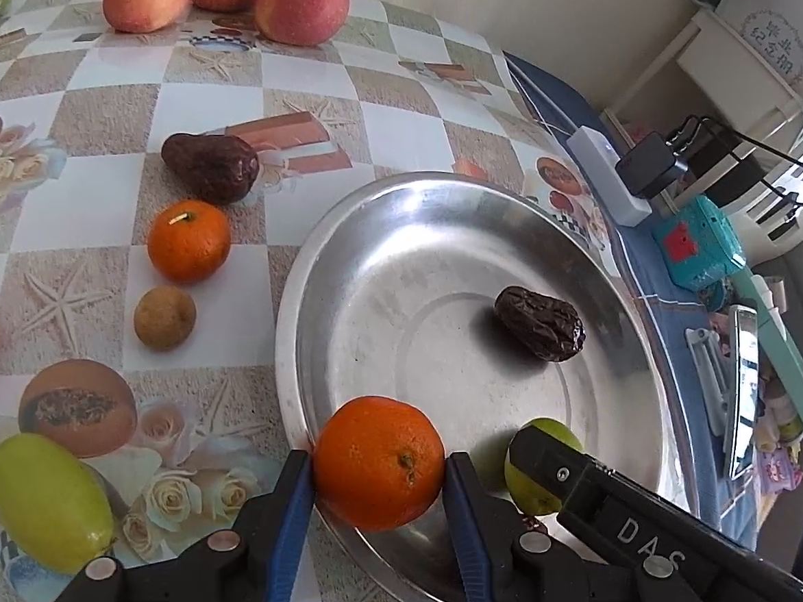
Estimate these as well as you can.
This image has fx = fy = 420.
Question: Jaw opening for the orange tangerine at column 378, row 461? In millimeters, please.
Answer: Around 37 millimeters

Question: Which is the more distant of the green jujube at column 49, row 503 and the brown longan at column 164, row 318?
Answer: The brown longan

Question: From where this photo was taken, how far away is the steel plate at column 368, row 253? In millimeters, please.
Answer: Around 199 millimeters

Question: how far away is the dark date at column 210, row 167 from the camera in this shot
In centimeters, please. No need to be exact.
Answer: Around 17 centimeters

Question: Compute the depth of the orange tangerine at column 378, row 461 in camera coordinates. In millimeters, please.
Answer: Around 105 millimeters

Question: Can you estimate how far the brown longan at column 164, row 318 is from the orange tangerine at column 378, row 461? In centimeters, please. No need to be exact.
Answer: Around 10 centimeters

